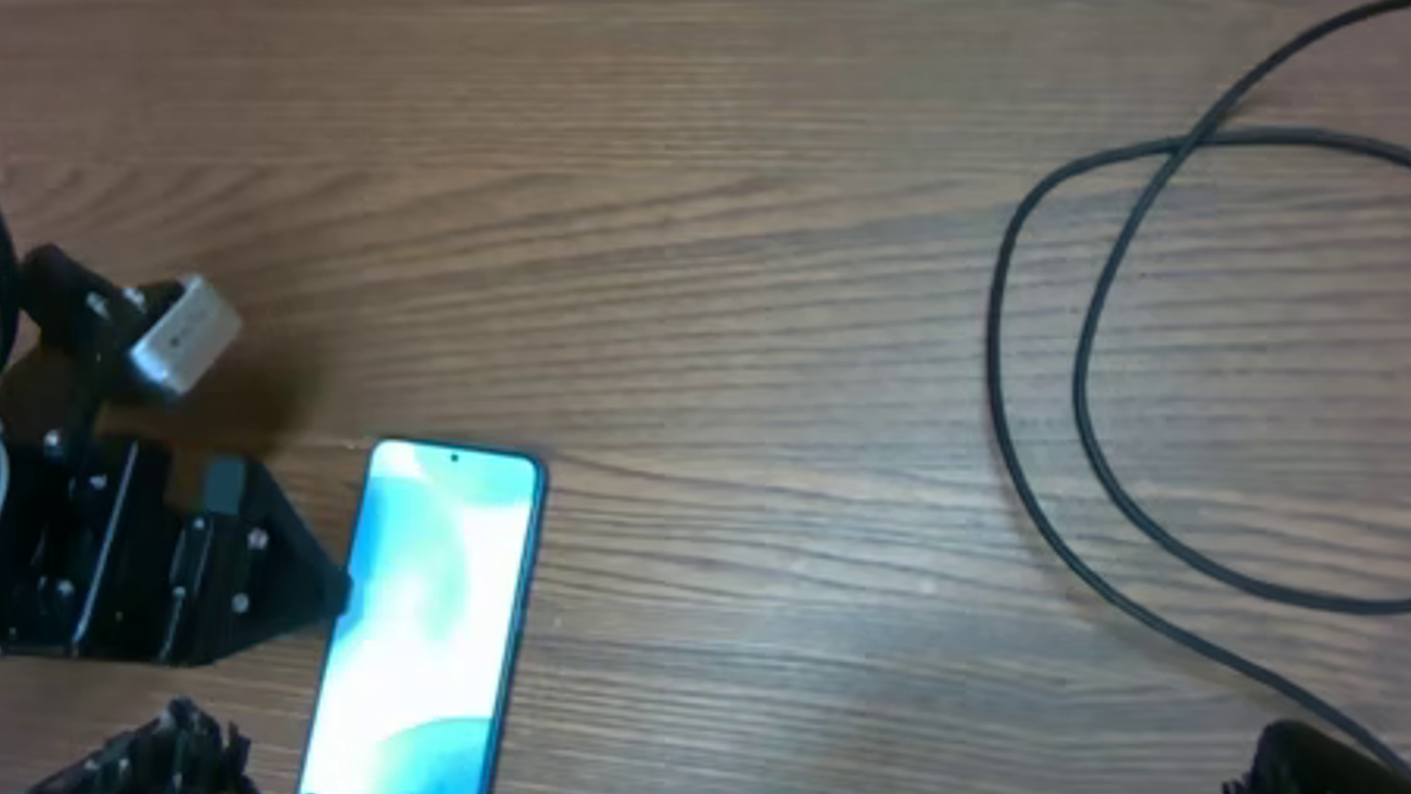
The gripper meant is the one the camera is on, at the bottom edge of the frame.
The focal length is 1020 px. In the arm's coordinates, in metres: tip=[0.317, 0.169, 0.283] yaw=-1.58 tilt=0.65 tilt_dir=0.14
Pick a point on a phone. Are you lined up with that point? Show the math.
Phone: pixel (440, 560)
Spot straight below the gripper: (848, 658)
Error right in the picture ≈ -0.159 m
Error up in the picture ≈ 0.036 m
Picture right, in the arm's axes = (cos(yaw), sin(yaw)) = (cos(-1.58), sin(-1.58)) = (-0.009, -1.000)
Picture up, in the arm's axes = (-sin(yaw), cos(yaw)) = (1.000, -0.009)
Move = error right × picture right + error up × picture up = -0.159 × (-0.009, -1.000) + 0.036 × (1.000, -0.009) = (0.037, 0.159) m
Goal = tip + move = (0.317, 0.169) + (0.037, 0.159) = (0.354, 0.328) m
Distance to move = √(0.037² + 0.159²) = 0.163 m
Lined up (within 0.02 m)? 0.163 ≥ 0.02, so no
